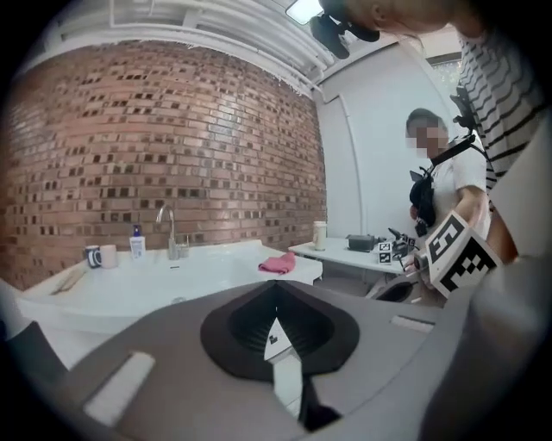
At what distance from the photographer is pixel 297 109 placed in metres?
1.169

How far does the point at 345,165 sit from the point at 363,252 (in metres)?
0.940

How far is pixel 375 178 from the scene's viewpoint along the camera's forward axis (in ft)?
3.207

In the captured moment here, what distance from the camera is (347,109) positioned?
1079 millimetres

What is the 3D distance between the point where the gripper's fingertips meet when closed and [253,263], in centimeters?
47.3

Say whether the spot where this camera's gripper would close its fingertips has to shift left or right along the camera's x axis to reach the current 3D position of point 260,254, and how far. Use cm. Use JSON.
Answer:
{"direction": "left", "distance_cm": 9.4}

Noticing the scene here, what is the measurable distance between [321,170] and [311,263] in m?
1.206

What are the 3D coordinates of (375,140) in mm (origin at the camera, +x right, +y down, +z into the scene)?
(923, -729, 927)

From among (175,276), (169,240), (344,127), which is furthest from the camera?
(344,127)

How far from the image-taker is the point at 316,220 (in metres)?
1.293

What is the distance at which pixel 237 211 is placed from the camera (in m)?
0.801

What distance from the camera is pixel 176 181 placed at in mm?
582

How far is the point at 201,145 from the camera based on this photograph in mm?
650

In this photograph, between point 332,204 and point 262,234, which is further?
point 332,204

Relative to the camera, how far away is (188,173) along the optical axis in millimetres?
618

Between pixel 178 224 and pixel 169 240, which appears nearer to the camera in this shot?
pixel 169 240

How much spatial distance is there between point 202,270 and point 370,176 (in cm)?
143.7

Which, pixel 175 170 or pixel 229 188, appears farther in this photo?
pixel 229 188

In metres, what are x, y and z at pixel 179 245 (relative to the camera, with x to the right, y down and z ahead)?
(-0.473, 0.128, 0.546)

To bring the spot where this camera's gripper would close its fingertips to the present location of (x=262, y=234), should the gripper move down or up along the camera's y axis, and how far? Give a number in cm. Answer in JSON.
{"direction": "down", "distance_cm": 5.9}

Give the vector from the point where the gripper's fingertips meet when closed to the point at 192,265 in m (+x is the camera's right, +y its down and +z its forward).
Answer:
(-0.389, 0.161, 0.405)

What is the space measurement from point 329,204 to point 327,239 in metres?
0.428

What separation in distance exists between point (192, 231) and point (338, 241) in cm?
109.7

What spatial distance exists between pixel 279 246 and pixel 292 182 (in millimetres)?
559

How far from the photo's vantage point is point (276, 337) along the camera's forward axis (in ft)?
1.260

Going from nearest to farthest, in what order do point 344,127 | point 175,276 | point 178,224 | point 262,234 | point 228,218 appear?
point 175,276 → point 178,224 → point 228,218 → point 262,234 → point 344,127

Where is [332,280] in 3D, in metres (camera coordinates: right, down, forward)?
(0.463, 0.509, 0.967)
